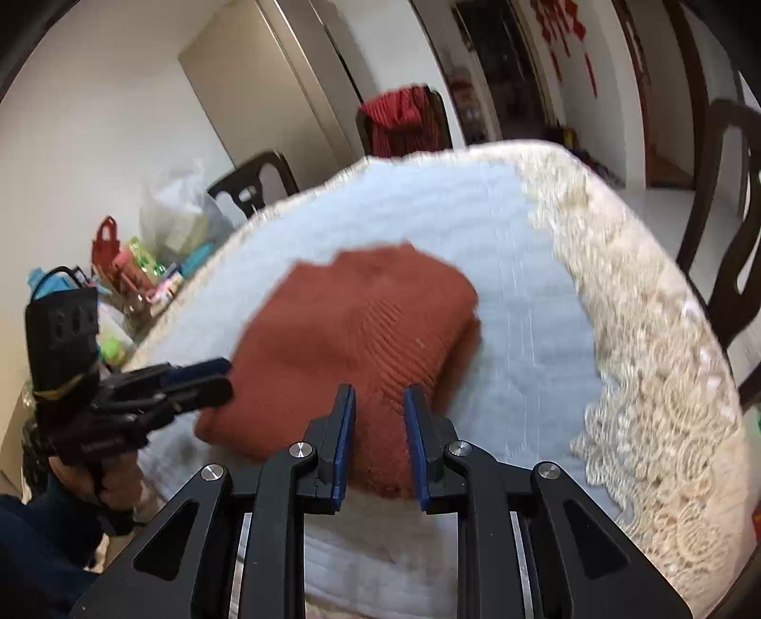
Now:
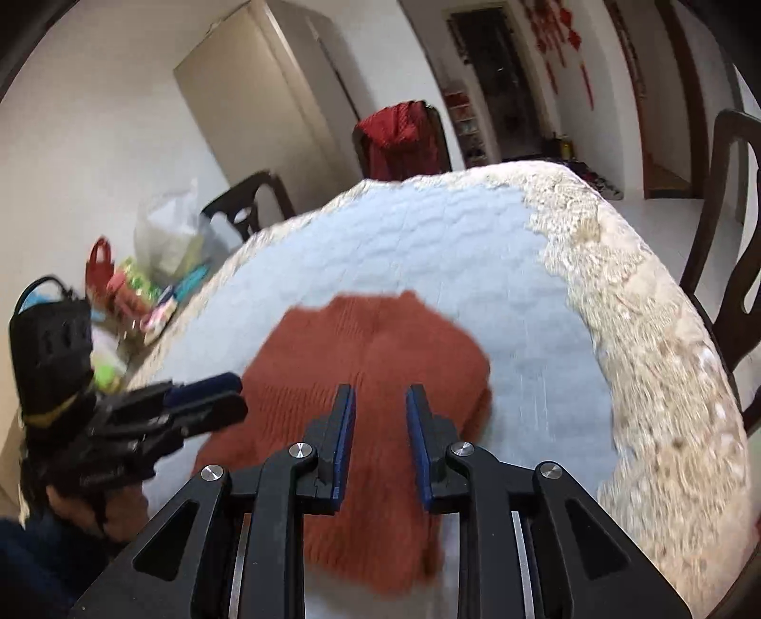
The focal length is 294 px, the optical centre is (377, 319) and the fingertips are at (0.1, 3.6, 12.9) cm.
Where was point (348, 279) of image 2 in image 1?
[350, 240]
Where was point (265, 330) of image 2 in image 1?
[271, 290]
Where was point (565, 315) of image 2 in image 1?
[550, 265]
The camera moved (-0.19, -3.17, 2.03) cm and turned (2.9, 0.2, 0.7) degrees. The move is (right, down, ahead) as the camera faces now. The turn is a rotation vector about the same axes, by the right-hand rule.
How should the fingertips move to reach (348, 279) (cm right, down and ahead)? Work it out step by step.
Match in image 1: (350, 240)
Lens distortion: too large to triangulate
Depth ≈ 34.5 cm
Right of the camera = (x − centre x) × depth ÷ focal length = (348 − 377) × 34.5 ÷ 294 = -3.4 cm
Down from the camera = (y − centre y) × depth ÷ focal length = (279 − 319) × 34.5 ÷ 294 = -4.7 cm
Offset = (right, down, depth) − fingertips = (-3.4, -4.7, 34.5) − (0.1, 3.6, 12.9) = (-3.5, -8.3, 21.6) cm
Between the fingers? no
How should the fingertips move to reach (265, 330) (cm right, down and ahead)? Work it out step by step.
Match in image 1: (271, 290)
Lens distortion: too large to triangulate
Depth ≈ 33.4 cm
Right of the camera ≈ -13.4 cm
Down from the camera ≈ 1.3 cm
Offset = (right, down, depth) − fingertips = (-13.4, 1.3, 33.4) − (0.1, 3.6, 12.9) = (-13.5, -2.3, 20.5) cm
Between the fingers? no
